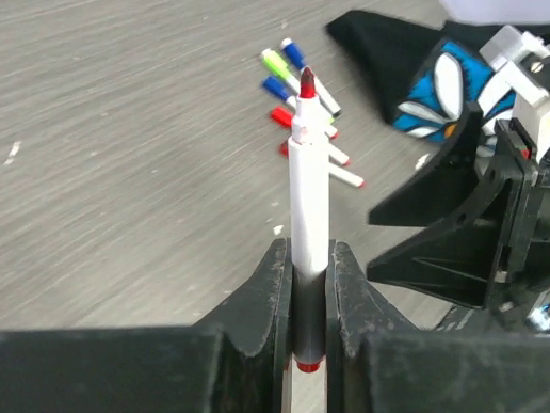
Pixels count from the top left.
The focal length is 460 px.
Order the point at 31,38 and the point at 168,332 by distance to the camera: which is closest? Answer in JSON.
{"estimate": "point at 168,332"}
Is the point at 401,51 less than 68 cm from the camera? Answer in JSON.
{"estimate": true}
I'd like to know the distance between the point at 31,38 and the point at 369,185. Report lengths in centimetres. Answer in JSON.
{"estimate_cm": 37.2}
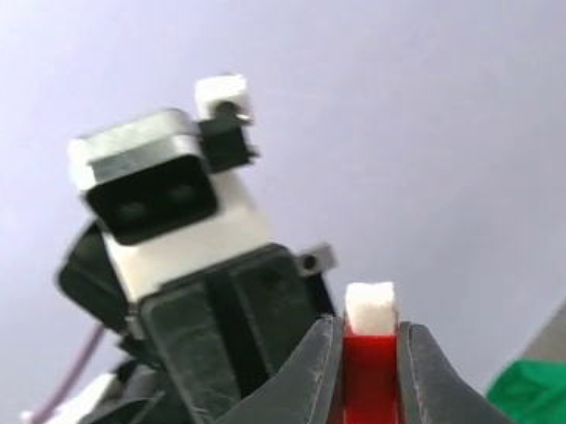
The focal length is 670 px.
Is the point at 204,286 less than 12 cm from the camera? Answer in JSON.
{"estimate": false}
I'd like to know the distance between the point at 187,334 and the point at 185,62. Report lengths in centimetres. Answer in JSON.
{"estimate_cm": 52.2}
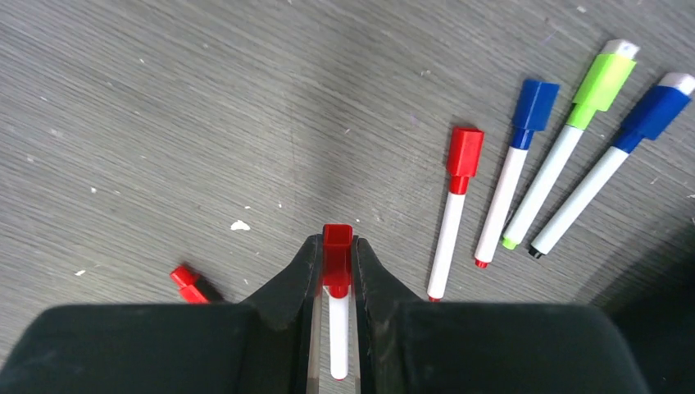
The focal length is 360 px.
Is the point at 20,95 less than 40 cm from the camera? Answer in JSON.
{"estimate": true}
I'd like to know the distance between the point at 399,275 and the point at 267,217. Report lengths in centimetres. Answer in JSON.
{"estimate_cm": 8.6}
